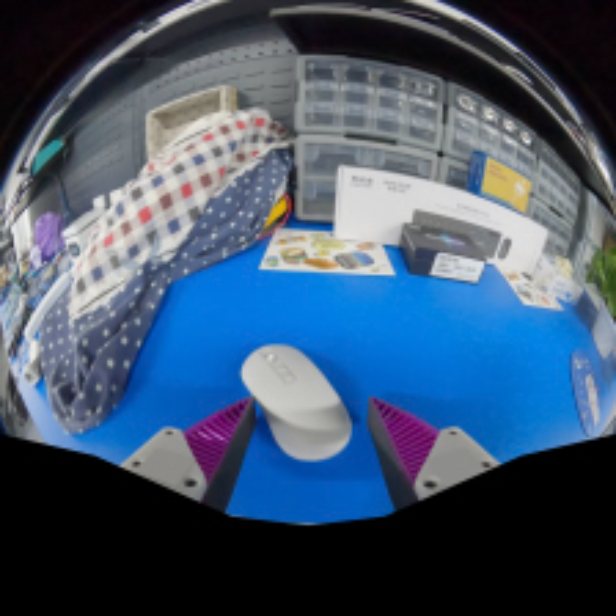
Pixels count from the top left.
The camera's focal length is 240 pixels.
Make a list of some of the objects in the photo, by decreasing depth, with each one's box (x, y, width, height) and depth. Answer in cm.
- illustrated paper card: [261, 228, 135, 47], 40.8 cm
- clear plastic drawer cabinet: [294, 135, 143, 88], 39.1 cm
- white cardboard box: [336, 165, 211, 110], 38.2 cm
- clear plastic drawer cabinet: [437, 157, 33, 33], 35.9 cm
- small black box: [399, 223, 85, 60], 33.0 cm
- checkered cloth: [69, 110, 220, 209], 26.1 cm
- white computer mouse: [242, 344, 110, 118], 16.4 cm

